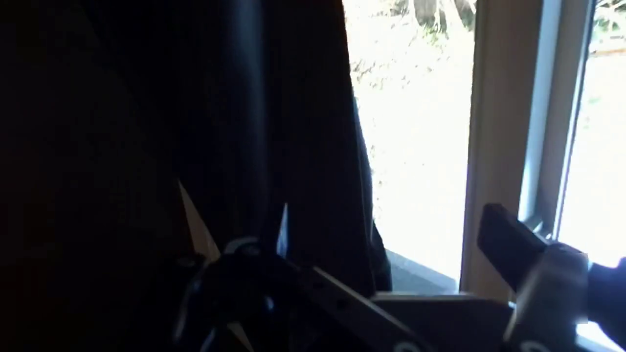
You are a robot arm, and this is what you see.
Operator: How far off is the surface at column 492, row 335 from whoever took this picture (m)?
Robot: around 0.083 m
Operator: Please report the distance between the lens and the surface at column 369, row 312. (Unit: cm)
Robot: around 7.9 cm
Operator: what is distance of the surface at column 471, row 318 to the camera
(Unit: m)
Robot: around 0.088 m
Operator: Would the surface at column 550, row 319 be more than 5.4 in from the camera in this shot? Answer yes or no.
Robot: no
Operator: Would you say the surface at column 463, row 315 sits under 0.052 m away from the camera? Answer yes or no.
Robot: no
